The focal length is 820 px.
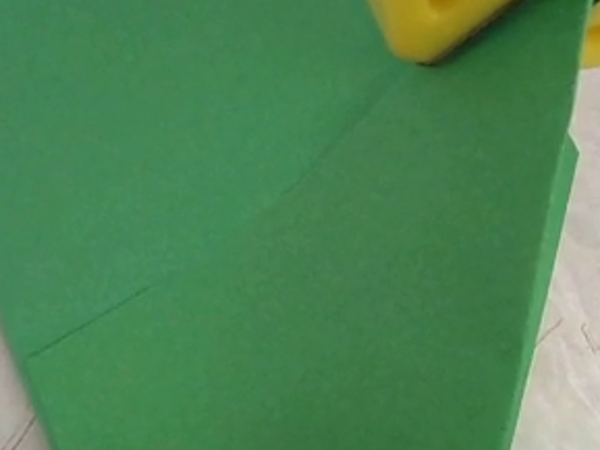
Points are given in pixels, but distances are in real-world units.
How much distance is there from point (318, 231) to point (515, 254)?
0.026 meters

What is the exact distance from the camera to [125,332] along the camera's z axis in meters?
0.113

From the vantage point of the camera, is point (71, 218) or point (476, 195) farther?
point (71, 218)

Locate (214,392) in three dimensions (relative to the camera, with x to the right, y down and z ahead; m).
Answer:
(-0.011, 0.021, 0.105)

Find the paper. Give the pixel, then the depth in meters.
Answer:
[241, 206], 0.108 meters

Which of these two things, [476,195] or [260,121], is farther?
[260,121]

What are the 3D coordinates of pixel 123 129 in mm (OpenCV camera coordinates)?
(-25, -14, 120)

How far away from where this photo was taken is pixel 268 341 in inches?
4.02

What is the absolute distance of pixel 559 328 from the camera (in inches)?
5.11

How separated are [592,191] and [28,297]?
0.094 metres

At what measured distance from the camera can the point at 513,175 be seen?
8.2 cm

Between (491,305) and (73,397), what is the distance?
0.200 ft

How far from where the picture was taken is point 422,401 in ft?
0.293

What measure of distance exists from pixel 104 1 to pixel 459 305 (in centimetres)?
7.4

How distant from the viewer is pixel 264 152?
10.8cm

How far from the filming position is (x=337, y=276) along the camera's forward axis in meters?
0.097

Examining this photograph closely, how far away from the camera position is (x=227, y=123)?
0.370ft
